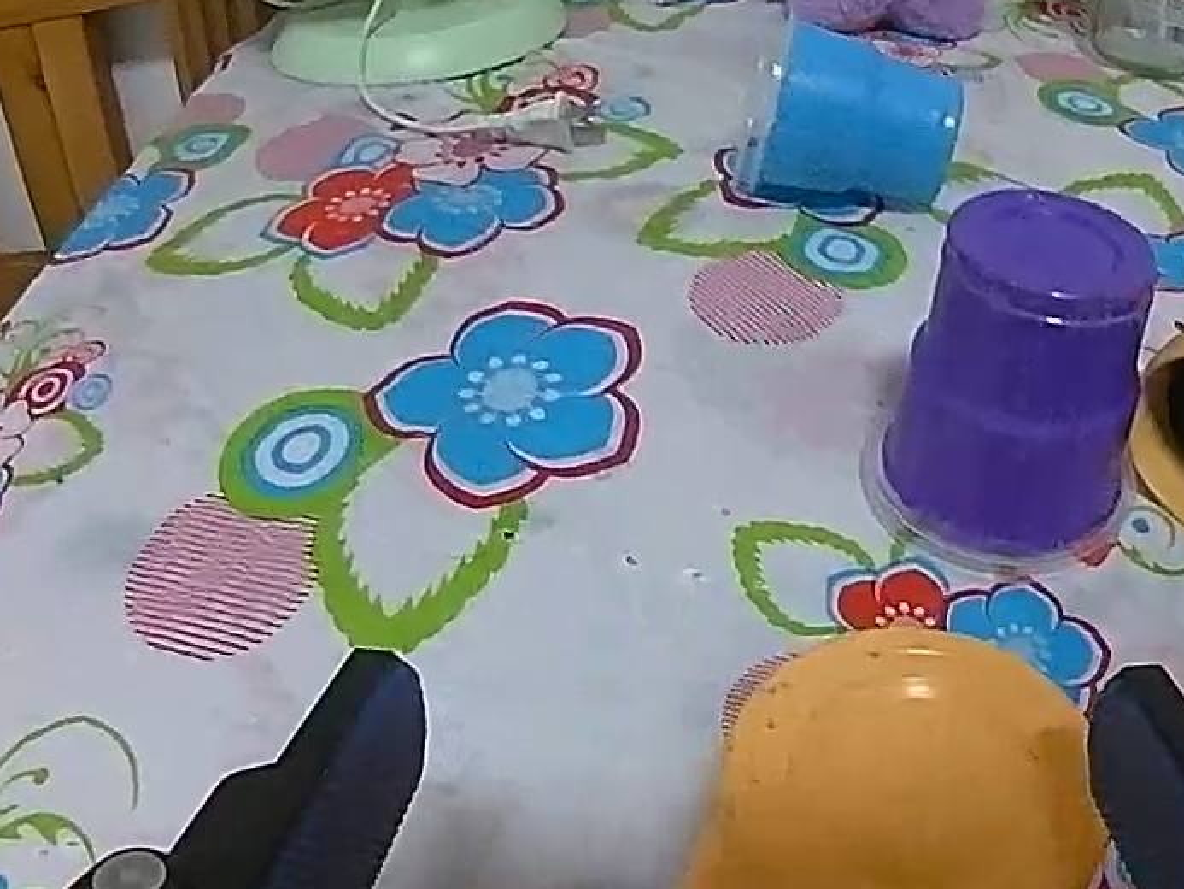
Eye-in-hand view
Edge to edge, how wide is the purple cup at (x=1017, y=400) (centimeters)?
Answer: 5.8 centimeters
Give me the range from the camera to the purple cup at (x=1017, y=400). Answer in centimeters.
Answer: 24.1 centimeters
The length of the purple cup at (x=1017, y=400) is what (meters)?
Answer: 0.095 meters
